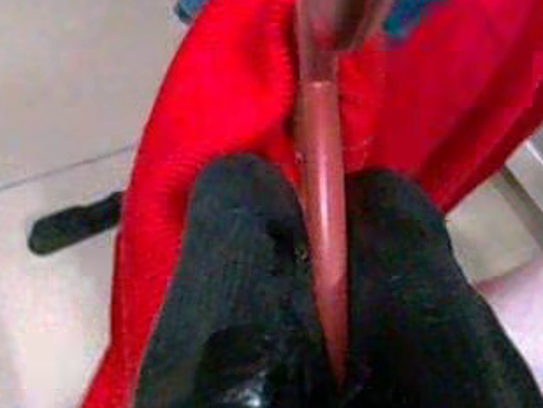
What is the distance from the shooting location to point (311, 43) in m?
0.09

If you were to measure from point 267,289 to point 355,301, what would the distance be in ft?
0.04

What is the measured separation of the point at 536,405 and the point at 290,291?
0.076ft

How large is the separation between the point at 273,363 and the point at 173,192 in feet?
0.16

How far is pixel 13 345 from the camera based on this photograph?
841 millimetres

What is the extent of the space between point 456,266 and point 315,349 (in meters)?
0.02

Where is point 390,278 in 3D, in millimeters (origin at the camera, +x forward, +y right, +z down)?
(70, 12, 7)

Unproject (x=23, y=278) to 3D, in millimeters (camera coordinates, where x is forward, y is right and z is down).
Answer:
(881, -308, 92)

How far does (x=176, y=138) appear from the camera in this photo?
106 millimetres

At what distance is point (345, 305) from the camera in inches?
2.81

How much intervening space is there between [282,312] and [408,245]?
0.057 ft

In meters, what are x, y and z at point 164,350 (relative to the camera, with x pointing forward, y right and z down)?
(0.063, -0.009, 0.013)

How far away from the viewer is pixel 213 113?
0.329 ft

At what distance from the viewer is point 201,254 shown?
70 mm

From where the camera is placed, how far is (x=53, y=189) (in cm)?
94.9

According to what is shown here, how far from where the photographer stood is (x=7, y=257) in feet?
2.91

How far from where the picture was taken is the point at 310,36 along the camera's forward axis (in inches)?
3.33
